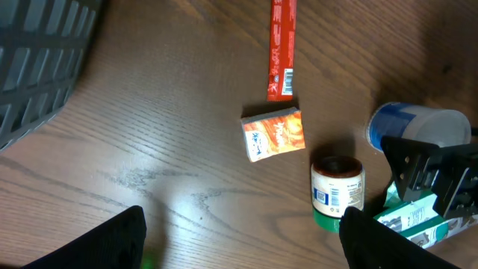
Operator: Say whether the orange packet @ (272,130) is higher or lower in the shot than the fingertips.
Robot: Higher.
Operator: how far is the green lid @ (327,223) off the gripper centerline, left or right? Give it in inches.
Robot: Right by 4.5 in.
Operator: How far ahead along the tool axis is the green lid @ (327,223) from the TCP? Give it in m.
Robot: 0.166 m.
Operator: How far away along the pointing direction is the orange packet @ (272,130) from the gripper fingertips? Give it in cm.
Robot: 19.5 cm.
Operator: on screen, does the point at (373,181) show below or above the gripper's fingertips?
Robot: Above.
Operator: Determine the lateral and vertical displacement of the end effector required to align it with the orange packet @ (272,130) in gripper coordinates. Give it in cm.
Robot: Right by 3.9 cm / down by 5.2 cm.
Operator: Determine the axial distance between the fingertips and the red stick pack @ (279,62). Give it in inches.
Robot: 9.1 in.
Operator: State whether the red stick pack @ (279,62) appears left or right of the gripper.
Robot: Right.
